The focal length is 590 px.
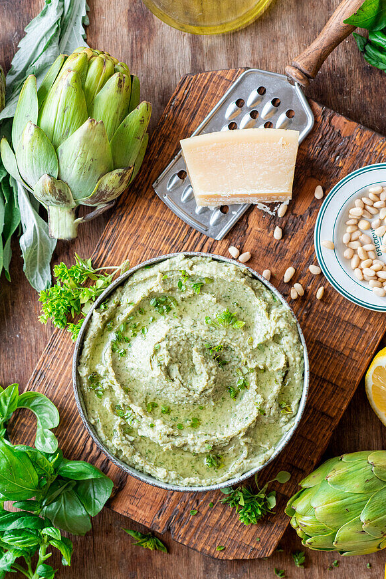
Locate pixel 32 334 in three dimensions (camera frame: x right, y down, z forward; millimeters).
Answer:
(-673, 187, 2482)

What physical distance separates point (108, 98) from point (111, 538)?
174 cm

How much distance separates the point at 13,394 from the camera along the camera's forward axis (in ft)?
7.42

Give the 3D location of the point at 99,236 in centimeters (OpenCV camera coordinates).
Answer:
(-38, -22, 245)

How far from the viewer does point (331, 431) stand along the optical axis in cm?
228

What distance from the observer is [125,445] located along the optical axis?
2.06 metres

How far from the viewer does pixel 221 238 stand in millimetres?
2363

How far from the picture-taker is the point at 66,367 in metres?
2.37

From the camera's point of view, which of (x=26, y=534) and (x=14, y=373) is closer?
(x=26, y=534)

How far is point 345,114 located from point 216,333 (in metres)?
1.10

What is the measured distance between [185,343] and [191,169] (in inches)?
27.6

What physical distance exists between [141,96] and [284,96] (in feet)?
1.93

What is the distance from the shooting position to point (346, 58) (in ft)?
7.95

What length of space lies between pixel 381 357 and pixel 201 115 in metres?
1.18

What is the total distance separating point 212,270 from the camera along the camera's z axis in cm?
210

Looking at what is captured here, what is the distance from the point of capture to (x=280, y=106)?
7.72 feet

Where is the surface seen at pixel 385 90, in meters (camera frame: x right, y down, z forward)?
(0.78, -0.81, 2.41)

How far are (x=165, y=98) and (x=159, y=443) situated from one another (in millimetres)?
1384

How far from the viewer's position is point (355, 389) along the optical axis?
2284 mm

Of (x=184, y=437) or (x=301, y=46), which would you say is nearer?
(x=184, y=437)
